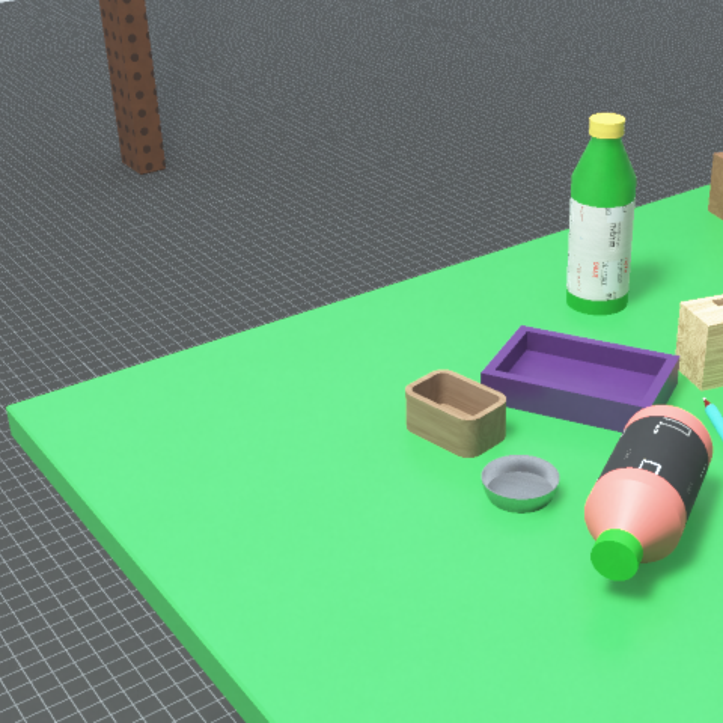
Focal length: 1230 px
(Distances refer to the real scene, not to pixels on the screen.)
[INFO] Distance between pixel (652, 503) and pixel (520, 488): 0.13 meters
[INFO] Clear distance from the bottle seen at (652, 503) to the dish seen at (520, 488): 0.03 meters
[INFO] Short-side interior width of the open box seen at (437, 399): 0.04 meters
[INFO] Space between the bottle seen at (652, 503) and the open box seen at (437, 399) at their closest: 0.09 meters
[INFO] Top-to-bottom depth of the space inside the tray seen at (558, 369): 0.02 meters
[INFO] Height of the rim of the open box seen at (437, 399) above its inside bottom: 0.03 meters
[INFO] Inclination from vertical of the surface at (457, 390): 0 degrees
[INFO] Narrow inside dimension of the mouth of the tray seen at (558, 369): 0.07 meters
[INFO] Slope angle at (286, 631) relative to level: 0 degrees
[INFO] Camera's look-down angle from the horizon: 29 degrees
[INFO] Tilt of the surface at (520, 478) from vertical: 87 degrees
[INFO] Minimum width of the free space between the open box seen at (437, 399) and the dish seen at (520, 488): 0.03 meters
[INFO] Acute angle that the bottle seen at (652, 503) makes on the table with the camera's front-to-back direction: 27 degrees
